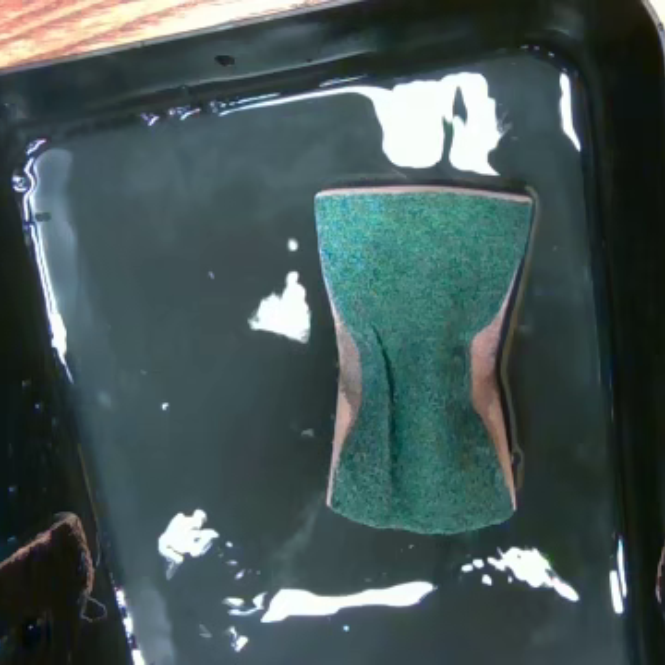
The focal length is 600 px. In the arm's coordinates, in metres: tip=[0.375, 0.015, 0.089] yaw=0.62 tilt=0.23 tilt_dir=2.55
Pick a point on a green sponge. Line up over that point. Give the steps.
Green sponge: pixel (423, 246)
Spot straight below the gripper: (393, 406)
Gap right in the image: about 0.007 m
Gap up in the image: about 0.043 m
Image right, in the arm's axes = (cos(yaw), sin(yaw)) = (cos(0.62), sin(0.62)) = (0.814, 0.581)
Image up, in the arm's axes = (-sin(yaw), cos(yaw)) = (-0.581, 0.814)
Move = gap right * image right + gap up * image up = 0.007 * (0.814, 0.581) + 0.043 * (-0.581, 0.814) = (-0.019, 0.039) m
Goal = tip + move = (0.375, 0.015) + (-0.019, 0.039) = (0.356, 0.054) m
Distance to move = sqrt((-0.019)^2 + 0.039^2) = 0.043 m
Lined up to begin with (within 0.02 m)? 0.043 >= 0.02, so no
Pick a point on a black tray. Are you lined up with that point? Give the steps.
Black tray: pixel (137, 427)
Spot straight below the gripper: (393, 406)
Gap right in the image: about -0.086 m
Gap up in the image: about -0.019 m
Image right, in the arm's axes = (cos(yaw), sin(yaw)) = (cos(0.62), sin(0.62)) = (0.814, 0.581)
Image up, in the arm's axes = (-sin(yaw), cos(yaw)) = (-0.581, 0.814)
Move = gap right * image right + gap up * image up = -0.086 * (0.814, 0.581) + (-0.019) * (-0.581, 0.814) = (-0.059, -0.065) m
Goal = tip + move = (0.375, 0.015) + (-0.059, -0.065) = (0.316, -0.050) m
Distance to move = sqrt((-0.059)^2 + (-0.065)^2) = 0.088 m
Lined up (within 0.02 m)? 0.088 >= 0.02, so no
